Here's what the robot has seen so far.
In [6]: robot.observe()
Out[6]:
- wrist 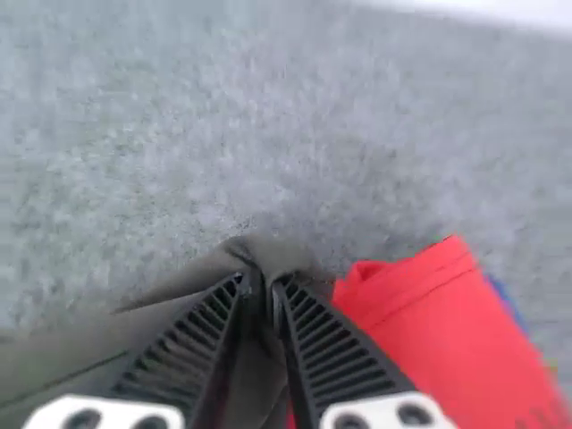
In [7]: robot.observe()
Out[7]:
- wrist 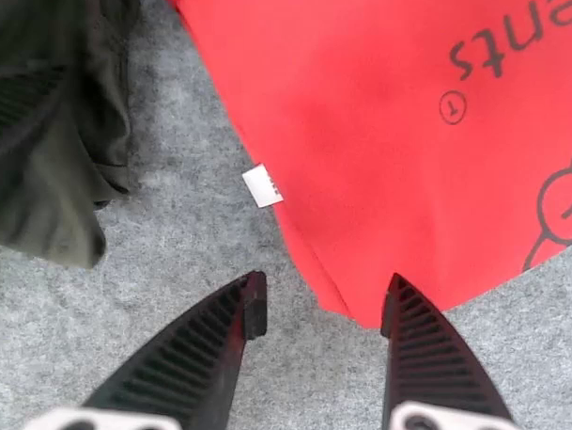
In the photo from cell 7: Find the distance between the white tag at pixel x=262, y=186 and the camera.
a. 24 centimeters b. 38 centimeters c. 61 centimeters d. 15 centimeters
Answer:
d. 15 centimeters
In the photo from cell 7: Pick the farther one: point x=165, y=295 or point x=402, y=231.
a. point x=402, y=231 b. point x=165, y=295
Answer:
b. point x=165, y=295
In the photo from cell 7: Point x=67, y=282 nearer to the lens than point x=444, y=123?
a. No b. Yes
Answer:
a. No
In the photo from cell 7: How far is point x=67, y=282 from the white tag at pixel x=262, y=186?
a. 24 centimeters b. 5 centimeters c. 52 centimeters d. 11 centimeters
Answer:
d. 11 centimeters
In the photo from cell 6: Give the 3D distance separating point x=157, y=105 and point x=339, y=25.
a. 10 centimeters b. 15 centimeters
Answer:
b. 15 centimeters
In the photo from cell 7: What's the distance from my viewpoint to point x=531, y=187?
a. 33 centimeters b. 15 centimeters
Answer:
b. 15 centimeters
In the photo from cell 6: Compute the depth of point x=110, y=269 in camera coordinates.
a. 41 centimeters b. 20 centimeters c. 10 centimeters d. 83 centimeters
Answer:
b. 20 centimeters
